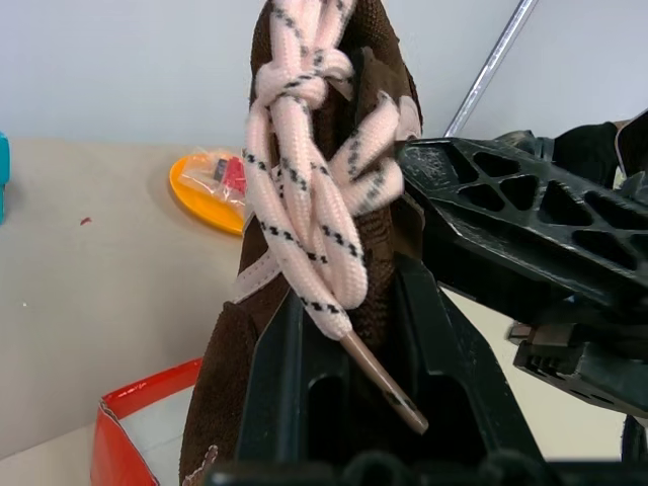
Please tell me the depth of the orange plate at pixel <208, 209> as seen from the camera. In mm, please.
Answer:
Approx. 461 millimeters.
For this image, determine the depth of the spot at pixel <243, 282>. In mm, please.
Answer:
Approx. 108 millimeters.
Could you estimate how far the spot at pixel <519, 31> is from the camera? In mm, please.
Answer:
Approx. 863 millimeters.
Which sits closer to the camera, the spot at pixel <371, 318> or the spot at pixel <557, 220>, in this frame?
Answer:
The spot at pixel <371, 318>.
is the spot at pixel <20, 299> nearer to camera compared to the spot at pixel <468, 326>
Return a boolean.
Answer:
False
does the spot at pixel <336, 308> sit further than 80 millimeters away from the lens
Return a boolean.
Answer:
False
